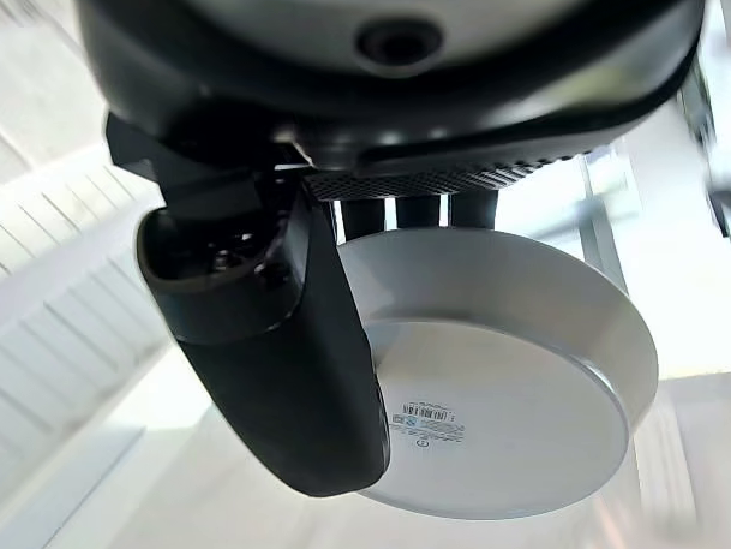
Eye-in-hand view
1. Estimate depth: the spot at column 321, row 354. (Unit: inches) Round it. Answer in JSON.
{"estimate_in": 3}
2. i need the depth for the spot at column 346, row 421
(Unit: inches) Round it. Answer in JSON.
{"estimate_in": 3}
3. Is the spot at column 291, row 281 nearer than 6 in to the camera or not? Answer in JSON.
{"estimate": true}
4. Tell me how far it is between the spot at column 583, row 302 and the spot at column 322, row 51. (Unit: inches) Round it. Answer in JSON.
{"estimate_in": 4}
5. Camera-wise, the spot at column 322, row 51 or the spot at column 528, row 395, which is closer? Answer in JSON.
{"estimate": "spot at column 322, row 51"}
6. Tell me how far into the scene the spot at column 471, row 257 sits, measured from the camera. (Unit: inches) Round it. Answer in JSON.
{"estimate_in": 5}
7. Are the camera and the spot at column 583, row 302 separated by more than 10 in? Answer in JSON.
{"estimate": false}
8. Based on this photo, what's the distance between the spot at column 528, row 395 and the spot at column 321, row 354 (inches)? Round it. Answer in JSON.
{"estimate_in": 3}
